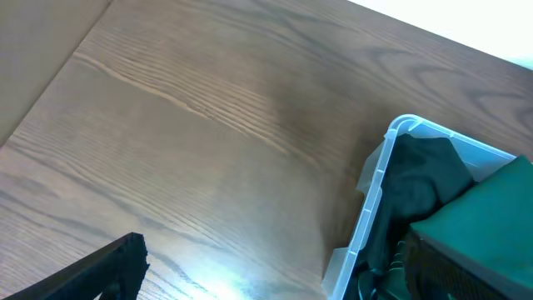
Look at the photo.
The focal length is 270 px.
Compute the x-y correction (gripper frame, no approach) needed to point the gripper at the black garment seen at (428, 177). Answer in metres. The gripper should go 0.205 metres to the right and 0.110 metres down.
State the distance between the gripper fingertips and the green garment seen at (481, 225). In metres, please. Around 0.323 metres, I'd say.
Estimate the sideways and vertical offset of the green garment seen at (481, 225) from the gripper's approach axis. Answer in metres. The sideways and vertical offset from the gripper's axis to the green garment seen at (481, 225) is 0.242 metres to the right and 0.137 metres down.
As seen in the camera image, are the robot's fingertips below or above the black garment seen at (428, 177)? The robot's fingertips appear below the black garment seen at (428, 177) in the camera image.
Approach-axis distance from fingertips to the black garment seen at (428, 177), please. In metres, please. 0.222 metres or so.
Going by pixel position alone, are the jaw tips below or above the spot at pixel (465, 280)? The jaw tips appear above the spot at pixel (465, 280) in the camera image.
